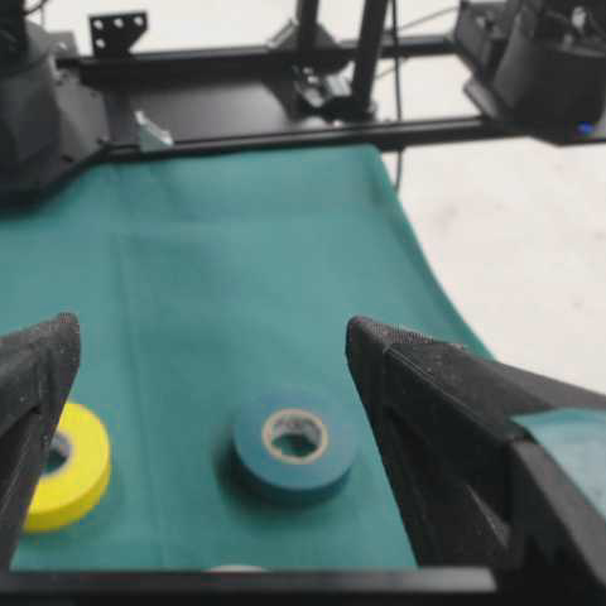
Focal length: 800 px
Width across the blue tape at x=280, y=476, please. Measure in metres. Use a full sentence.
The blue tape at x=280, y=476 has a width of 0.070 metres.
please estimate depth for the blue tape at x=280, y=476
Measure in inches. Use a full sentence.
In camera coordinates, the blue tape at x=280, y=476 has a depth of 17.5 inches.
